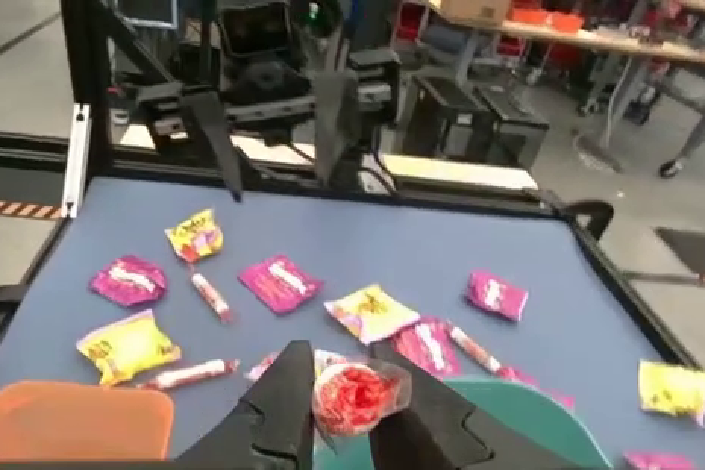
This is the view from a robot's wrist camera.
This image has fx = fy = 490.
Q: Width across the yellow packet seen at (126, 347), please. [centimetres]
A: 6.7 centimetres
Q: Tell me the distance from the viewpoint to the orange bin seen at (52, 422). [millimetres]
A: 375 millimetres
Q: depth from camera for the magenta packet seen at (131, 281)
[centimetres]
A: 54.1 centimetres
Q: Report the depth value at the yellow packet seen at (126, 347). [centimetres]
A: 45.3 centimetres
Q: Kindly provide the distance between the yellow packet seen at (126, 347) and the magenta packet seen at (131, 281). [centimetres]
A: 11.0 centimetres
